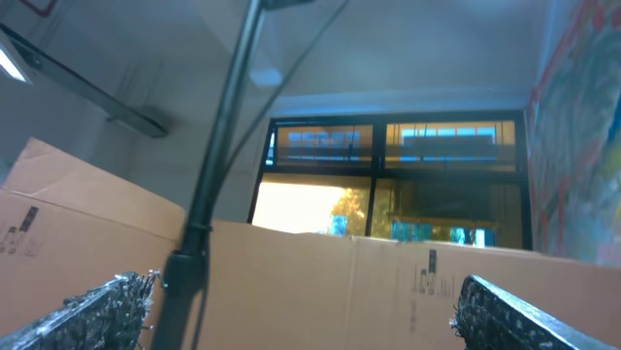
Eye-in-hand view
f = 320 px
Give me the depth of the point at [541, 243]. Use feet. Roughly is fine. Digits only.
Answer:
7
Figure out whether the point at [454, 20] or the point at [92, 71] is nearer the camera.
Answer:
point at [454, 20]
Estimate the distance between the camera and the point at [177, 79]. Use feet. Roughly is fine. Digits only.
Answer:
14
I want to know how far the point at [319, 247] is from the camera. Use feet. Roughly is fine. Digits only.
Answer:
3
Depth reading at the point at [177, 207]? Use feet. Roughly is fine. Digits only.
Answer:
4
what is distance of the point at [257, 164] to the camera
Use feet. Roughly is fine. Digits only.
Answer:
11
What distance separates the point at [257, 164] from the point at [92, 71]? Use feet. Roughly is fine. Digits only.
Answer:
7
